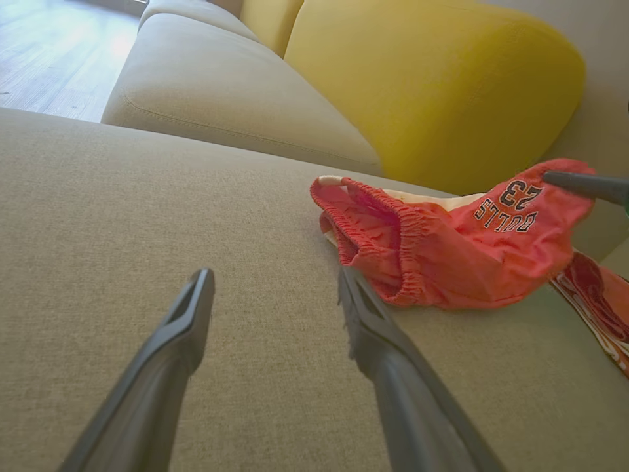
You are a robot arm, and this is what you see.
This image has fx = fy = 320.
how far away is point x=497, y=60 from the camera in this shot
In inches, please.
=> around 24.0 inches
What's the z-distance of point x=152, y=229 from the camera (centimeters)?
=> around 21.6 centimeters
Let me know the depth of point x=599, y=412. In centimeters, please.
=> around 27.1 centimeters
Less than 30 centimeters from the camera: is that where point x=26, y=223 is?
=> yes
